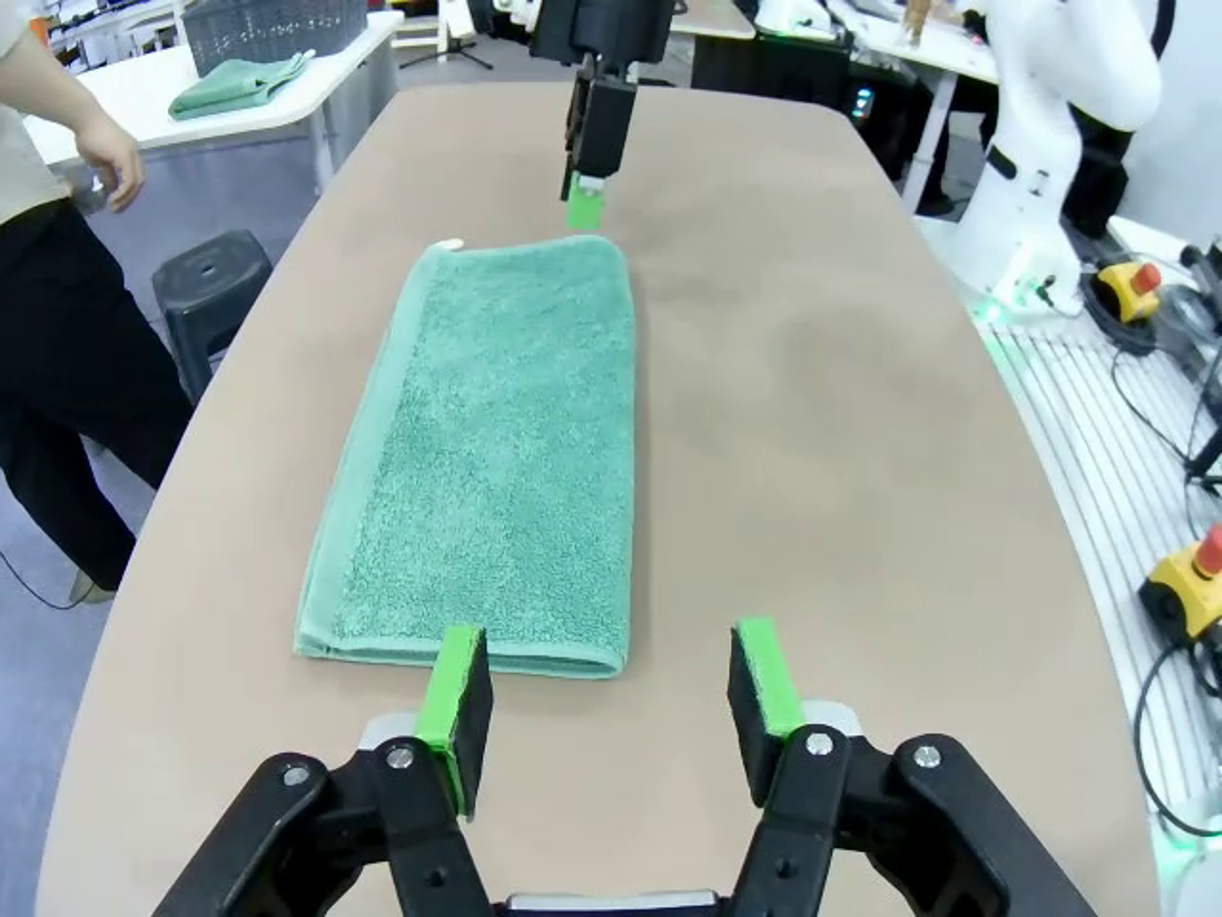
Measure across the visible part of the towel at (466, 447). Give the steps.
True size: about 17.4 cm
Edge pixels: (349, 438), (634, 461)
Size in the image = sqrt((634 - 349)^2 + (461 - 438)^2) = 286 px
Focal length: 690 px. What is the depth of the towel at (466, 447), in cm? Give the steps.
Distance from the camera = focal length * true size / size in the image = 690 * 17.4 / 286 = 42.0 cm
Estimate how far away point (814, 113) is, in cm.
80.3
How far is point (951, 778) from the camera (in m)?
0.09
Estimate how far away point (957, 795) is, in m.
0.09
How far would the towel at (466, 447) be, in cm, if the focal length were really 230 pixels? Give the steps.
Distance from the camera = focal length * true size / size in the image = 230 * 17.4 / 286 = 14.0 cm
